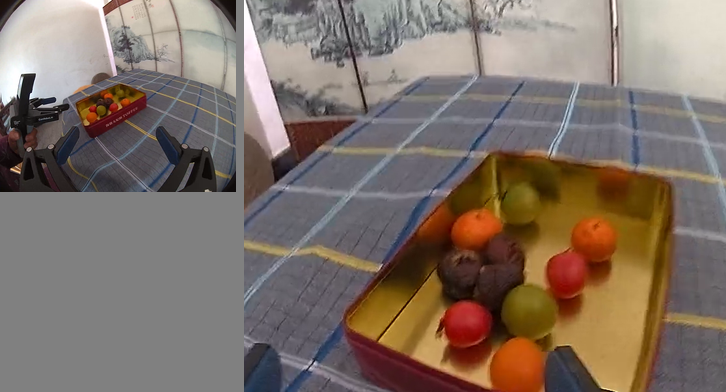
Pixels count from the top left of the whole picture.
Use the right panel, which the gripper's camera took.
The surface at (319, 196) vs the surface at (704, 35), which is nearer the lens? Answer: The surface at (319, 196)
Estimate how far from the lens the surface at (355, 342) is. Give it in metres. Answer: 0.209 m
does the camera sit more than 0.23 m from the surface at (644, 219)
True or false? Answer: True
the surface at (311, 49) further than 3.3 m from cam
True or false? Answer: False
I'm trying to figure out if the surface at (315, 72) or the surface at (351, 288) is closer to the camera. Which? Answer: The surface at (351, 288)
